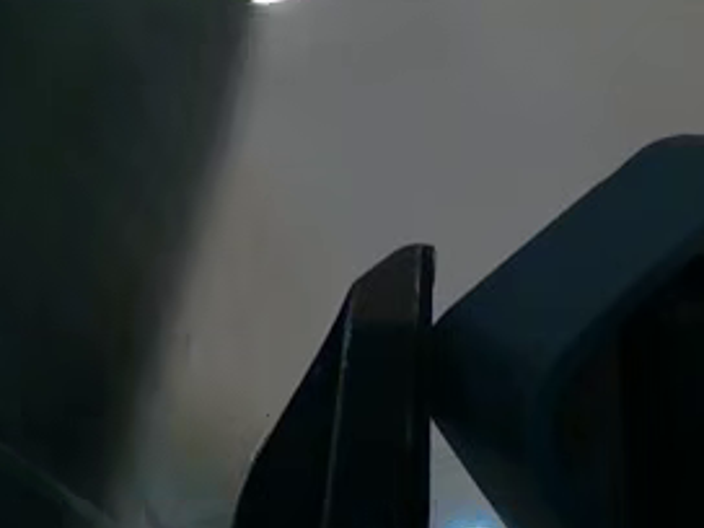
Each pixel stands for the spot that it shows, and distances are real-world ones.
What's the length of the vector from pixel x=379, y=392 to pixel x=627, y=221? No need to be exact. Around 0.03 meters.
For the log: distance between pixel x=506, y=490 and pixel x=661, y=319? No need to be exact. approx 0.02 meters
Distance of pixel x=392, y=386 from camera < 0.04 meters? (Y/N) N
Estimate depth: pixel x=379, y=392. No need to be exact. I'd say 0.09 meters.
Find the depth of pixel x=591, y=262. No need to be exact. The camera is 0.10 meters from pixel x=591, y=262.
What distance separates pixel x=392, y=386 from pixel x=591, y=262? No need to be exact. Best guess: 0.02 meters.
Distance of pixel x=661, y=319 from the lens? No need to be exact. Pixel x=661, y=319 sits about 0.09 meters away.
